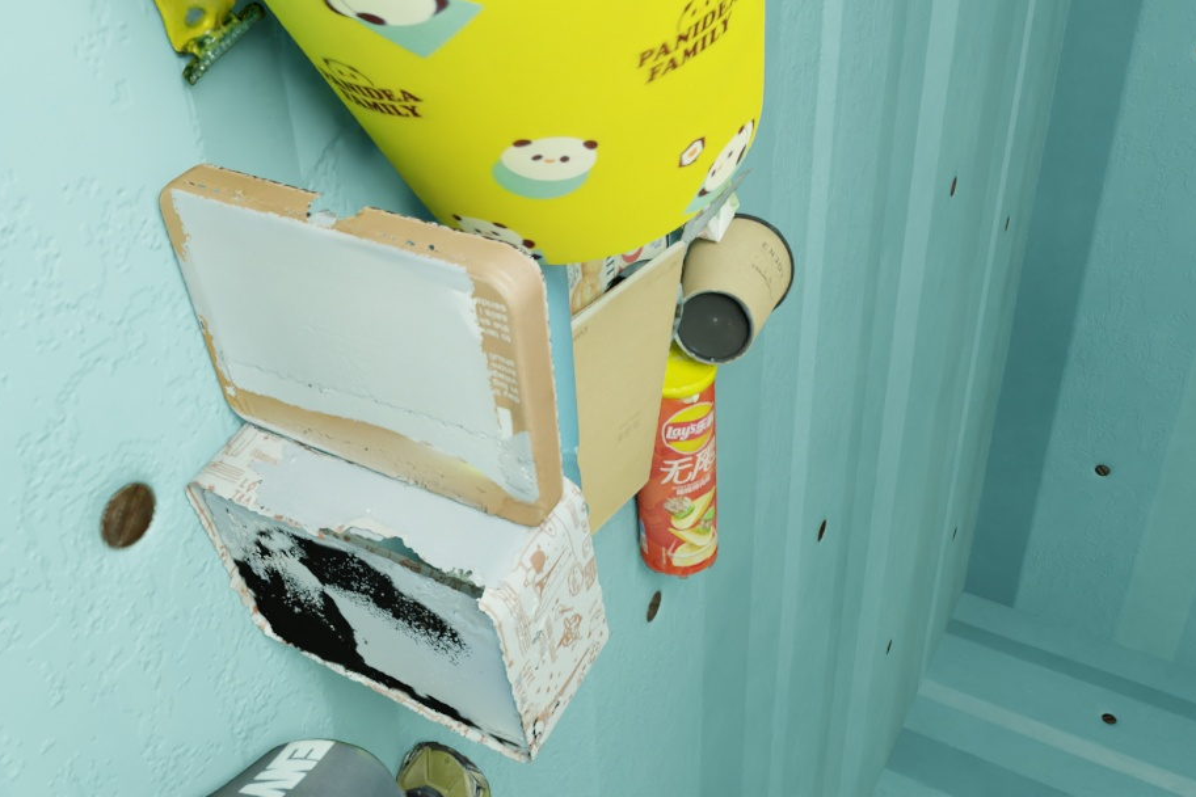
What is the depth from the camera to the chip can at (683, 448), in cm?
99.4
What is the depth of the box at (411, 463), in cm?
52.8
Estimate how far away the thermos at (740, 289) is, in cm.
93.3
